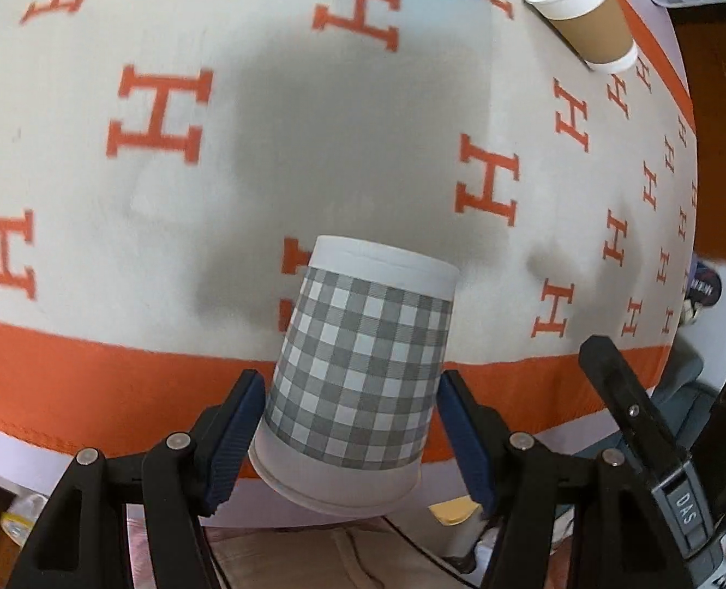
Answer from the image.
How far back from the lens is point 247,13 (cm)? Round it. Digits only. 11
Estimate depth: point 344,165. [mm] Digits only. 150
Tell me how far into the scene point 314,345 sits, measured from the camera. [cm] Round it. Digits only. 10
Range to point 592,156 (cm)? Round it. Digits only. 21
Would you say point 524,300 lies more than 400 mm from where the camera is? no
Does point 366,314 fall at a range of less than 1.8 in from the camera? no
